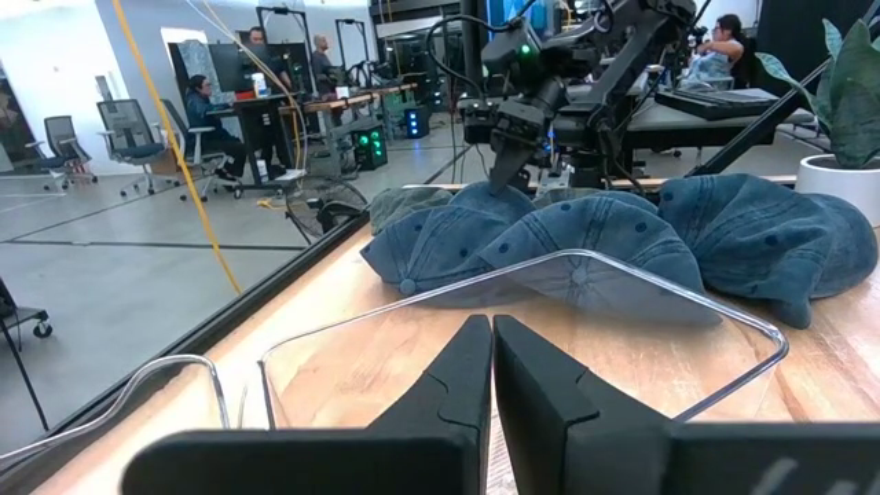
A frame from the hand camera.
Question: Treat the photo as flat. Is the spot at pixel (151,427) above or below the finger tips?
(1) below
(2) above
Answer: (1) below

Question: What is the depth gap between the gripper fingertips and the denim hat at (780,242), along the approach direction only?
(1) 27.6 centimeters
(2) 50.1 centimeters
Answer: (1) 27.6 centimeters

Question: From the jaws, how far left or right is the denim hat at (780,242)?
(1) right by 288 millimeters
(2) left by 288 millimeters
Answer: (1) right by 288 millimeters

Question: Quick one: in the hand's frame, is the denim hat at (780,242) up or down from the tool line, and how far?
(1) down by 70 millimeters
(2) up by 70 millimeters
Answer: (1) down by 70 millimeters

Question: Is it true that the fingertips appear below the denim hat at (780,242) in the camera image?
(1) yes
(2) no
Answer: (1) yes

